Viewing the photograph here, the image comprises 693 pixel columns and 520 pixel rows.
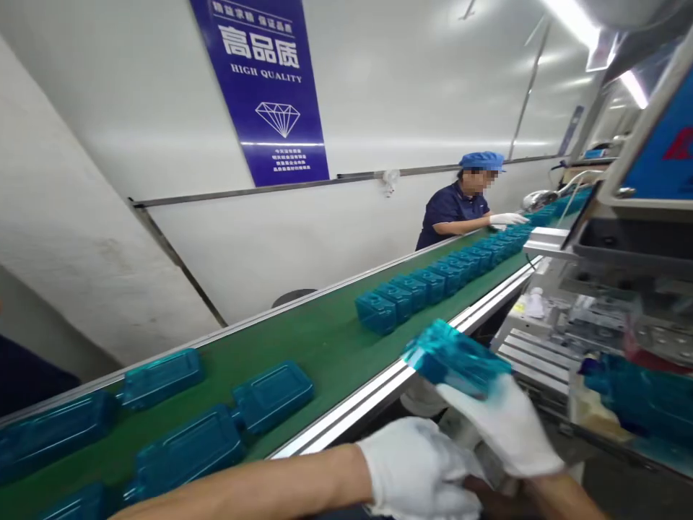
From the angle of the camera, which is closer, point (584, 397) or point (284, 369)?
point (584, 397)

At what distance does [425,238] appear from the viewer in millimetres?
1551

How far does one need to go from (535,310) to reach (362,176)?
1631 millimetres

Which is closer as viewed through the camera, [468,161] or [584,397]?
[584,397]

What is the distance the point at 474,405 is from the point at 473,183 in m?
1.40

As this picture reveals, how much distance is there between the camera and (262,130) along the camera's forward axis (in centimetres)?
117.0

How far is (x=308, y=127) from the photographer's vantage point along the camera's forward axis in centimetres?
127.5

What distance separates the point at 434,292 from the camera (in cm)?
63.4

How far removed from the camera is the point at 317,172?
1.46 m

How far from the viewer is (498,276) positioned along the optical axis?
809 mm

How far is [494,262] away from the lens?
85.1 cm

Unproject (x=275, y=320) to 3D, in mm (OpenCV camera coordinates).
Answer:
(-203, 231, 653)

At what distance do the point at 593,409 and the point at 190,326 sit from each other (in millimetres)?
1567

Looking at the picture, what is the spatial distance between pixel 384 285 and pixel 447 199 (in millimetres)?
1004

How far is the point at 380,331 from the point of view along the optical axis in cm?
54.9

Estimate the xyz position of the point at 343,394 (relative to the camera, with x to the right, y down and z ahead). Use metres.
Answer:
(-0.005, 0.341, 0.425)

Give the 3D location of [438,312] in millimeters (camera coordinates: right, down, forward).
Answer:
(268, 202, 640)

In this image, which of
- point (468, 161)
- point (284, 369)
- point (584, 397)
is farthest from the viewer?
point (468, 161)

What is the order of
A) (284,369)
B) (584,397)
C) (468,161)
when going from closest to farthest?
(584,397) → (284,369) → (468,161)

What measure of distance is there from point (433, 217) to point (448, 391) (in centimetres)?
129.5

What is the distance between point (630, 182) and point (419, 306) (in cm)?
54.0

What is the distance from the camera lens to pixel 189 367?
49.1 cm
